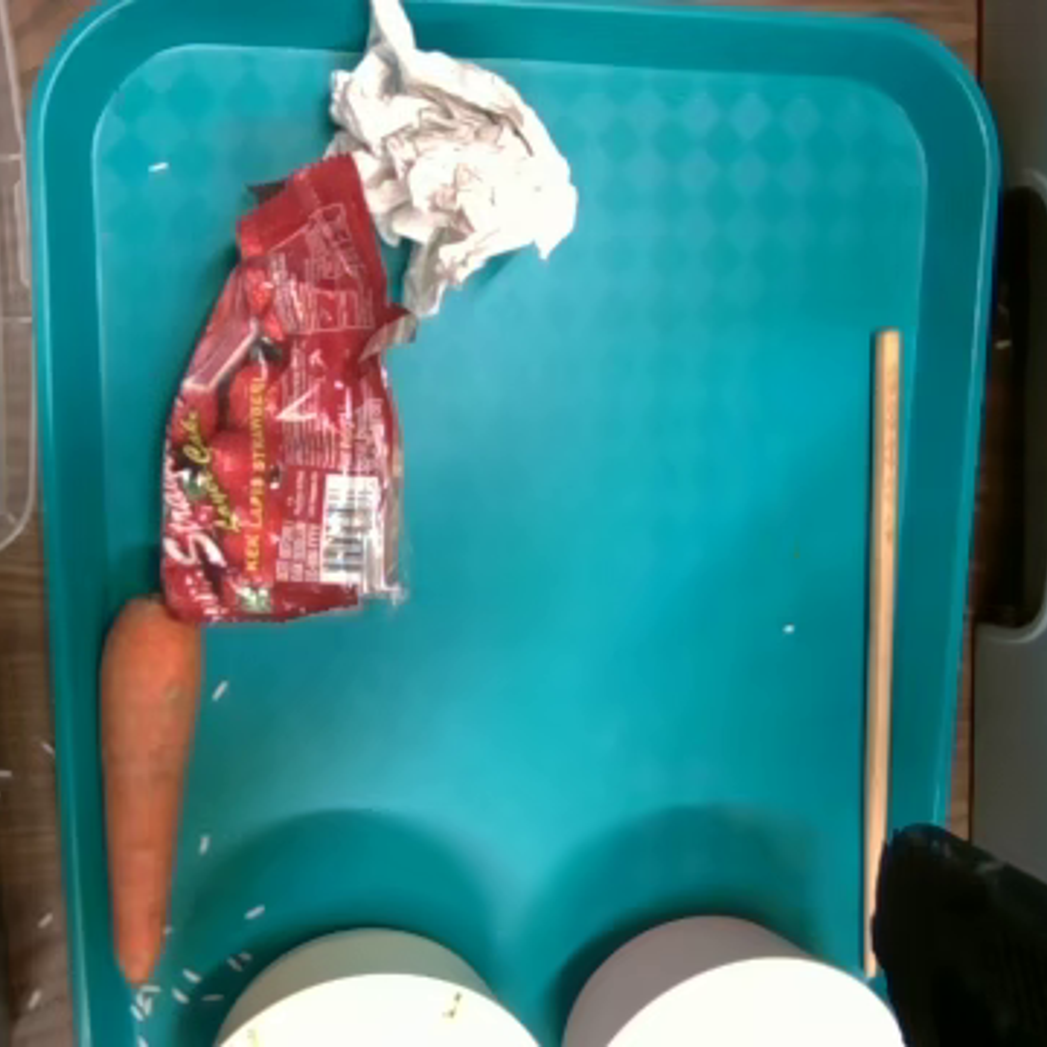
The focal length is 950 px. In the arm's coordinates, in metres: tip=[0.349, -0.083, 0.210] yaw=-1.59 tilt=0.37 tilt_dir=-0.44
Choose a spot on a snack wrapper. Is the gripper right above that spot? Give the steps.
Snack wrapper: pixel (283, 449)
Spot straight below the gripper: (327, 561)
Offset right in the picture: about -0.013 m
Offset up in the picture: about 0.034 m
Picture right, in the arm's axes = (cos(yaw), sin(yaw)) = (cos(-1.59), sin(-1.59)) = (-0.019, -1.000)
Picture up, in the arm's axes = (-sin(yaw), cos(yaw)) = (1.000, -0.019)
Move = offset right * picture right + offset up * picture up = -0.013 * (-0.019, -1.000) + 0.034 * (1.000, -0.019) = (0.034, 0.012) m
New position = tip + move = (0.349, -0.083) + (0.034, 0.012) = (0.383, -0.071) m
Distance to move = sqrt(0.034^2 + 0.012^2) = 0.036 m
Lined up (within 0.02 m)? 0.036 >= 0.02, so no
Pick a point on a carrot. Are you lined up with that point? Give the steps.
Carrot: pixel (152, 644)
Spot straight below the gripper: (327, 561)
Offset right in the picture: about -0.052 m
Offset up in the picture: about -0.023 m
Picture right, in the arm's axes = (cos(yaw), sin(yaw)) = (cos(-1.59), sin(-1.59)) = (-0.019, -1.000)
Picture up, in the arm's axes = (-sin(yaw), cos(yaw)) = (1.000, -0.019)
Move = offset right * picture right + offset up * picture up = -0.052 * (-0.019, -1.000) + (-0.023) * (1.000, -0.019) = (-0.022, 0.052) m
New position = tip + move = (0.349, -0.083) + (-0.022, 0.052) = (0.327, -0.031) m
Distance to move = sqrt((-0.022)^2 + 0.052^2) = 0.056 m
Lined up (within 0.02 m)? 0.056 >= 0.02, so no
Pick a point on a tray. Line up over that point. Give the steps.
Tray: pixel (522, 766)
Spot straight below the gripper: (327, 561)
Offset right in the picture: about 0.067 m
Offset up in the picture: about -0.076 m
Picture right, in the arm's axes = (cos(yaw), sin(yaw)) = (cos(-1.59), sin(-1.59)) = (-0.019, -1.000)
Picture up, in the arm's axes = (-sin(yaw), cos(yaw)) = (1.000, -0.019)
Move = offset right * picture right + offset up * picture up = 0.067 * (-0.019, -1.000) + (-0.076) * (1.000, -0.019) = (-0.077, -0.066) m
New position = tip + move = (0.349, -0.083) + (-0.077, -0.066) = (0.272, -0.149) m
Distance to move = sqrt((-0.077)^2 + (-0.066)^2) = 0.101 m
Lined up before the move (within 0.02 m)? 0.101 >= 0.02, so no
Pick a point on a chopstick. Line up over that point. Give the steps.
Chopstick: pixel (882, 524)
Spot straight below the gripper: (327, 561)
Offset right in the picture: about 0.195 m
Offset up in the picture: about 0.008 m
Picture right, in the arm's axes = (cos(yaw), sin(yaw)) = (cos(-1.59), sin(-1.59)) = (-0.019, -1.000)
Picture up, in the arm's axes = (-sin(yaw), cos(yaw)) = (1.000, -0.019)
Move = offset right * picture right + offset up * picture up = 0.195 * (-0.019, -1.000) + 0.008 * (1.000, -0.019) = (0.004, -0.195) m
New position = tip + move = (0.349, -0.083) + (0.004, -0.195) = (0.353, -0.278) m
Distance to move = sqrt(0.004^2 + (-0.195)^2) = 0.195 m
Lined up before the move (within 0.02 m)? 0.195 >= 0.02, so no
